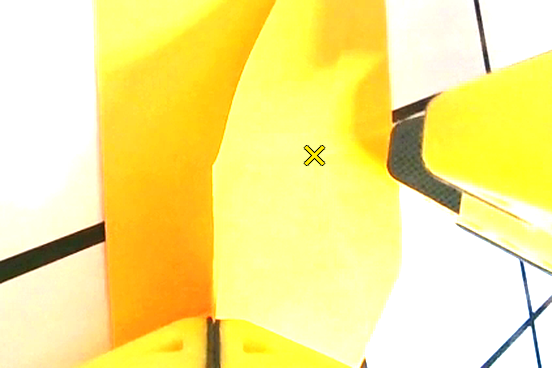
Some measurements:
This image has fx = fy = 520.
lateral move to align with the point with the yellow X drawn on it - right: 2.7 cm
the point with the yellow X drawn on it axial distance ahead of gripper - 5.5 cm
